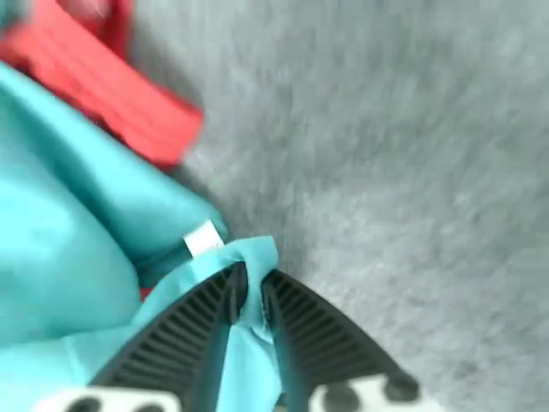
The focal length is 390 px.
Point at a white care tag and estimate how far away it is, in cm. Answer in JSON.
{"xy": [204, 239], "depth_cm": 15.4}
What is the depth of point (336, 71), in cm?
14.6
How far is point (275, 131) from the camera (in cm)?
15.4
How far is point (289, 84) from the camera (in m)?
0.15
